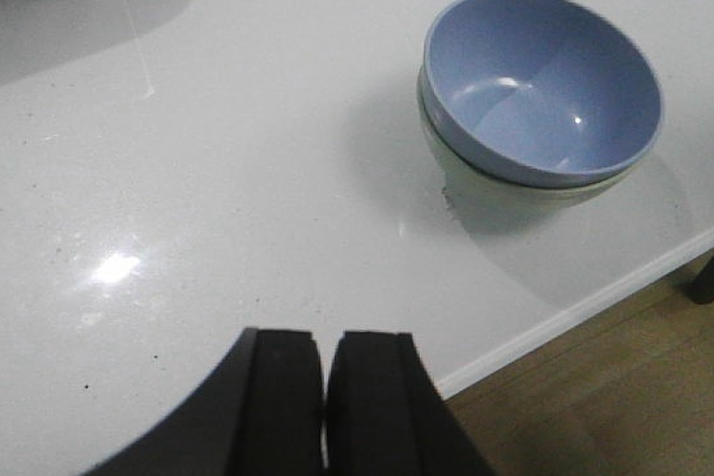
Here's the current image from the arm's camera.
Input: How wide does the blue bowl measure? Give it in centimeters.
Output: 12.9 cm.
